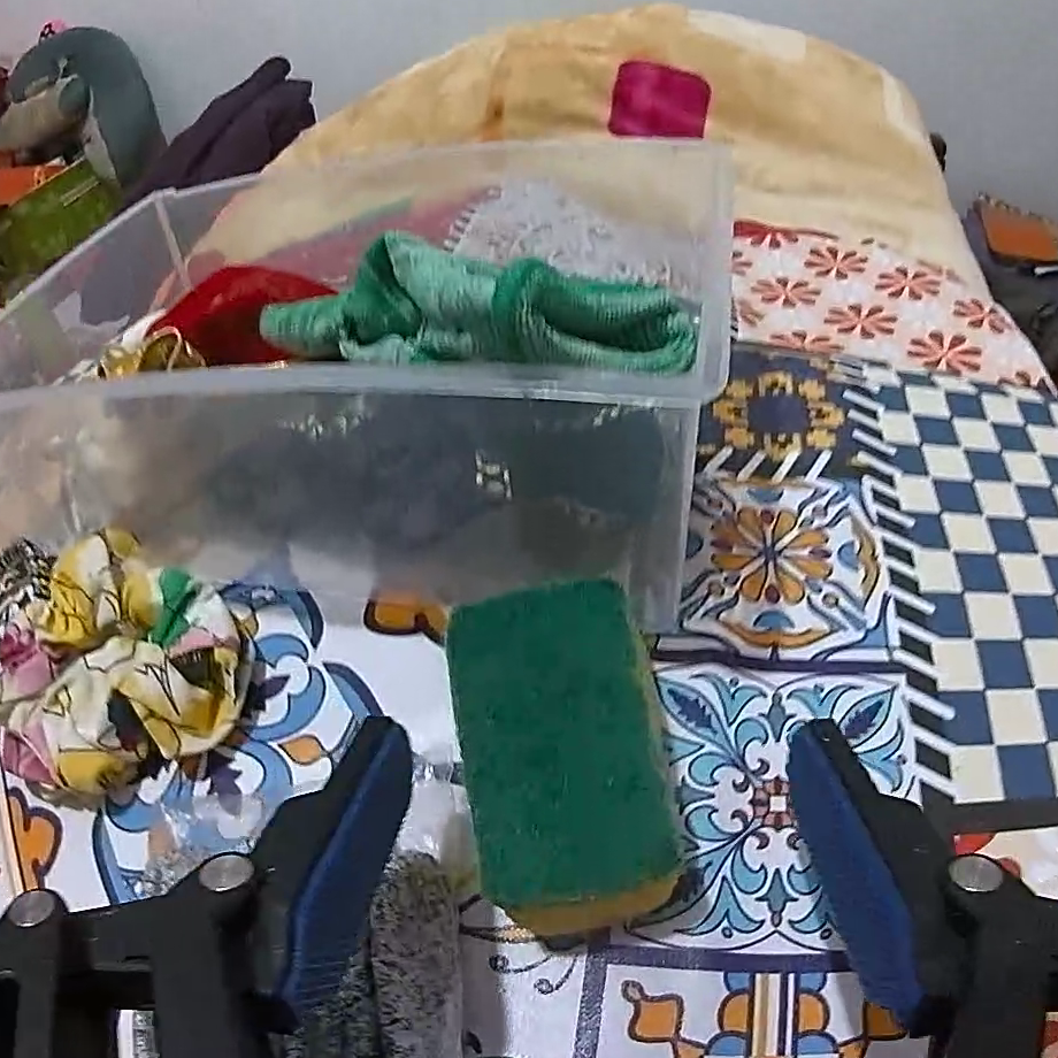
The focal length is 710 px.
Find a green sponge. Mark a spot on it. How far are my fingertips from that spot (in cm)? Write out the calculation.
Where the fingertips would meet: pixel (599, 755), depth ≈ 12.9 cm
Green sponge: pixel (547, 671), depth ≈ 12.9 cm
Forward = object depth - fingertip depth = 12.9 - 12.9 = 0.0 cm
Right of the fingertips ≈ -0.9 cm
Down from the fingertips ≈ -1.6 cm
Total distance = √(forward² + right² + down²) = √(0.0² + (-0.9)² + (-1.6)²) = 1.8 cm
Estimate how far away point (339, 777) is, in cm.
9.2
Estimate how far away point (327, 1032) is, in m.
0.090
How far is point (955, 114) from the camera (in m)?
1.104
